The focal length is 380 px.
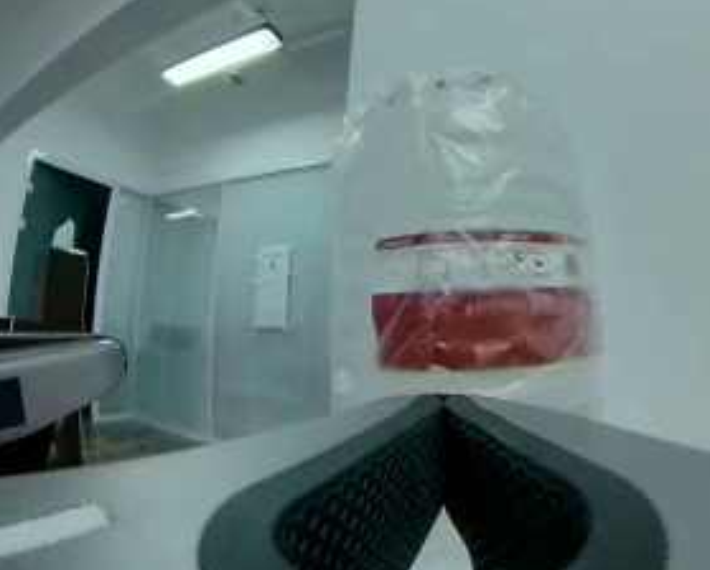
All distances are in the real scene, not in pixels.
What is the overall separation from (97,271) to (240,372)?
1888mm

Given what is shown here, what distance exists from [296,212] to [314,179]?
29.2 cm

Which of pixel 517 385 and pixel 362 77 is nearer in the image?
pixel 517 385

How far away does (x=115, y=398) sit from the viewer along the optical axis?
3686mm

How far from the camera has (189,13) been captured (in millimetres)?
1173

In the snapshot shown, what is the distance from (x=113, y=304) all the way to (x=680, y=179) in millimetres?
4392

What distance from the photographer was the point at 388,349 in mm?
283

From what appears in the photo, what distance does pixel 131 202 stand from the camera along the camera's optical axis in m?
3.786

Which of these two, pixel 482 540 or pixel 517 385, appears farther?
pixel 517 385

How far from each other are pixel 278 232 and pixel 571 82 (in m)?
2.763

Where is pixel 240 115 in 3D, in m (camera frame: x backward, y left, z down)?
(-3.337, 1.107, -1.502)

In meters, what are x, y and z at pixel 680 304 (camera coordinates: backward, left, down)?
(-0.394, -0.418, 0.045)

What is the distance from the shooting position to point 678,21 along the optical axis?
1.234 ft

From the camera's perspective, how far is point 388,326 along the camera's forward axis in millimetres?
282

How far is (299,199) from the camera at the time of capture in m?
3.001

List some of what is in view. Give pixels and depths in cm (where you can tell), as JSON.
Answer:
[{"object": "ceiling strip light", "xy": [235, 59], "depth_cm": 242.4}, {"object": "glass partition", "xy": [230, 306]}, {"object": "red label band", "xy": [482, 326]}]

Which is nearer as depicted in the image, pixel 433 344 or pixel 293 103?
pixel 433 344

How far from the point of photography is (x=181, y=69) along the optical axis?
255.3 cm
